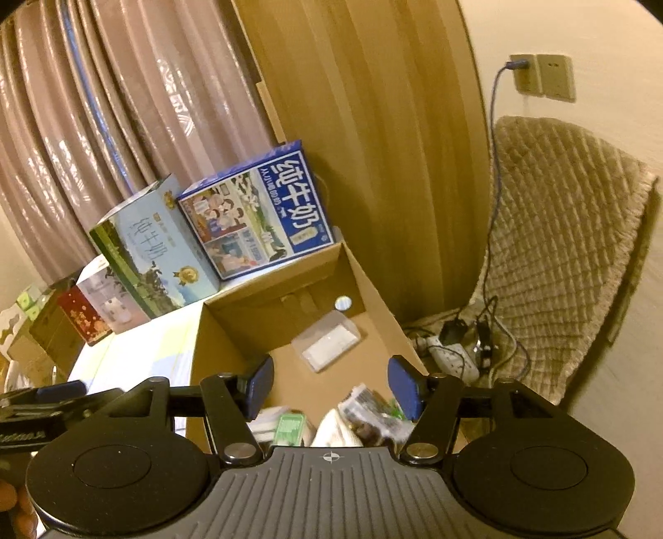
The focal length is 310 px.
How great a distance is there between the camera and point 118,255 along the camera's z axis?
552 millimetres

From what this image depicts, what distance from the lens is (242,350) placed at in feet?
1.499

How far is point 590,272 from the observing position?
39.9cm

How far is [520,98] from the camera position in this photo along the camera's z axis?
18.93 inches

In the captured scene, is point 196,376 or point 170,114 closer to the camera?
point 196,376

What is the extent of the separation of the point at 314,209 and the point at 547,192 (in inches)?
18.41

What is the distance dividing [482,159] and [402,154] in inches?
9.38

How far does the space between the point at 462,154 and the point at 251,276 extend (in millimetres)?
599

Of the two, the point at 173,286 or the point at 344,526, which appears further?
the point at 173,286

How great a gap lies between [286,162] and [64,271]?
1.881m

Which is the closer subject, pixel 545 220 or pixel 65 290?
pixel 545 220

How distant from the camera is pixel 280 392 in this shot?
406 millimetres

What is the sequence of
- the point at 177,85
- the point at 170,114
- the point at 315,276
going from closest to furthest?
the point at 315,276 < the point at 177,85 < the point at 170,114

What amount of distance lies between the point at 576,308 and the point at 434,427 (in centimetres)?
58.1

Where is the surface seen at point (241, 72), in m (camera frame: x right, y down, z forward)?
(-0.398, -0.948, 1.097)

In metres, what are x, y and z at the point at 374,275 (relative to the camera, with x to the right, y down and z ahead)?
(0.119, -0.029, 0.843)

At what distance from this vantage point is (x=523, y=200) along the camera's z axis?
1.823 ft

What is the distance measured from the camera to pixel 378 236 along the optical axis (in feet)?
2.554

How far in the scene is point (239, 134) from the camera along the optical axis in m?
1.297

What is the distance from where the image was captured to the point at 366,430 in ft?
0.940

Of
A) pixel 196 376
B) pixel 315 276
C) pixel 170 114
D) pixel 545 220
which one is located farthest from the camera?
pixel 170 114

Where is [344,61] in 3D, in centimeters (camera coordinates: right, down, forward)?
(2.7, -47.1, 52.6)

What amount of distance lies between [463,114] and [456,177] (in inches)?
6.64
